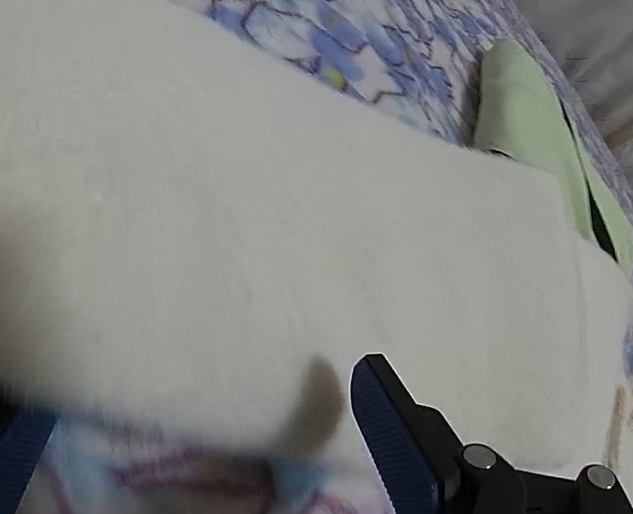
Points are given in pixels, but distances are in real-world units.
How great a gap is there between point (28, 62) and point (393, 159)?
155mm

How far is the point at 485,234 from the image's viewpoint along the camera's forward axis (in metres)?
0.229

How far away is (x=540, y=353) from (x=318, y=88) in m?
0.175

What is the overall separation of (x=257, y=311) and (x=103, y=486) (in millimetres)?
62

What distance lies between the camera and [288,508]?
4.80 inches

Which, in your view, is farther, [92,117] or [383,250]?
[383,250]

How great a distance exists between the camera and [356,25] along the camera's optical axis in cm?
28.9

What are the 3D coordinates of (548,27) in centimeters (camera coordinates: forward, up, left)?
(111.6, 63.4, -71.8)

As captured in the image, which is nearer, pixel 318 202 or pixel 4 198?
pixel 4 198

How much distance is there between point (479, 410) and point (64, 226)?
17.7 cm

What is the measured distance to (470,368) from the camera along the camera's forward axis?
19.2cm

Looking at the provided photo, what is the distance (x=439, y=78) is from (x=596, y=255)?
0.223 metres

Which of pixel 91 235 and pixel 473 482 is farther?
pixel 91 235

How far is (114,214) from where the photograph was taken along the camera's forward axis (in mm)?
105

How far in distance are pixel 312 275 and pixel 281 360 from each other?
0.031 metres

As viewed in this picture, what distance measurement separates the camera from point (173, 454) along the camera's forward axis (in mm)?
104

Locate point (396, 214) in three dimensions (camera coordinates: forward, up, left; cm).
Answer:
(19.1, 1.7, -3.3)

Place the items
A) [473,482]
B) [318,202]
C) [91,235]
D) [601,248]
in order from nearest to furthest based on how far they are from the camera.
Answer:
[473,482] → [91,235] → [318,202] → [601,248]

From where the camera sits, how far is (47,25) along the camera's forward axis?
0.351ft

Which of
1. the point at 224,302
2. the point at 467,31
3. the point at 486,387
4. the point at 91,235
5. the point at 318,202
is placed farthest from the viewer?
the point at 467,31

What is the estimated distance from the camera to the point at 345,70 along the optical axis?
252mm

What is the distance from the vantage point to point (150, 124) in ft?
0.402

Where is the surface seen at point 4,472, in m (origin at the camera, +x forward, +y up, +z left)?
(0.064, -0.041, 0.054)
